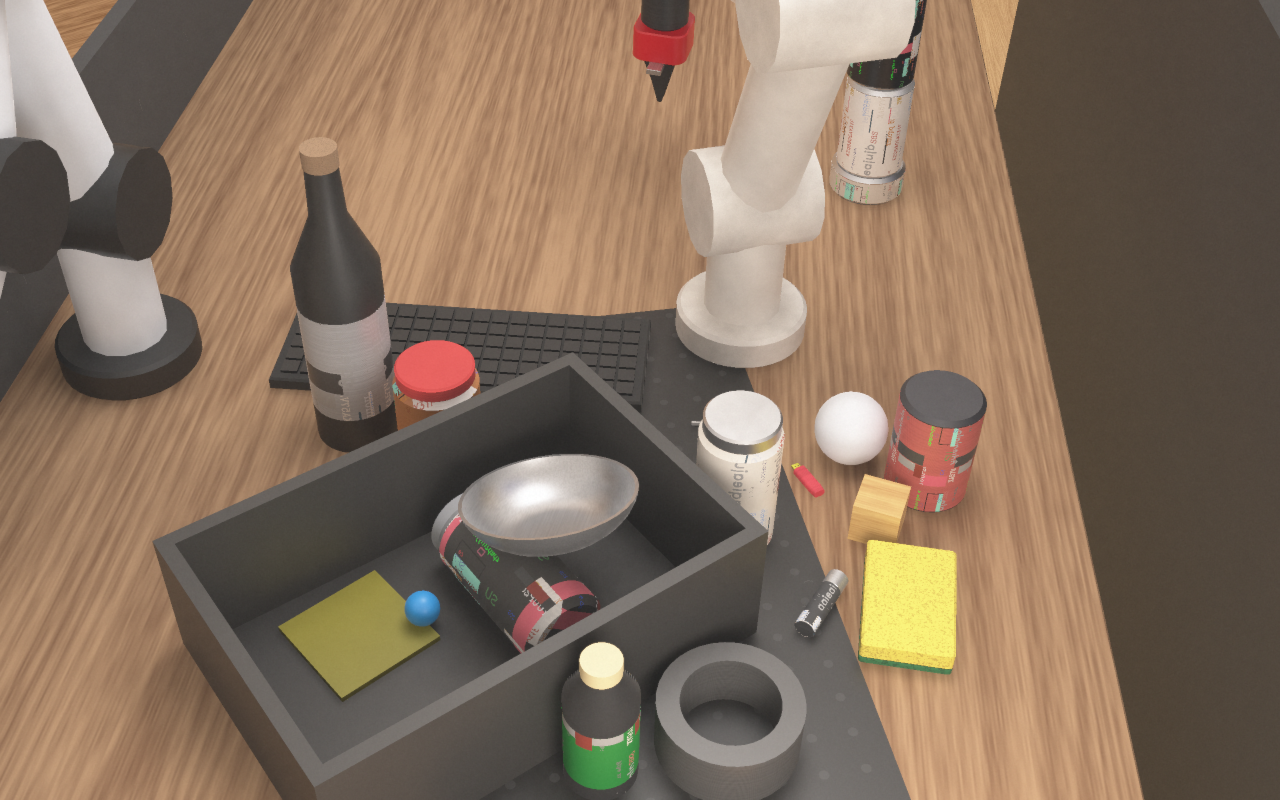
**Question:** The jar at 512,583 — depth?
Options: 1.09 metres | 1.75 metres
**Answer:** 1.09 metres

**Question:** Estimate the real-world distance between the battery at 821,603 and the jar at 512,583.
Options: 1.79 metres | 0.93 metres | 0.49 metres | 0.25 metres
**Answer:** 0.25 metres

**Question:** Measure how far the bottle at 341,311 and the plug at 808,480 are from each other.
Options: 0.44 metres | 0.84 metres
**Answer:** 0.44 metres

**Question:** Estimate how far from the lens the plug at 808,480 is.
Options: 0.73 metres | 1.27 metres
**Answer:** 1.27 metres

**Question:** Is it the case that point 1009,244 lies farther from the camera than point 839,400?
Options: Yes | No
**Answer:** Yes

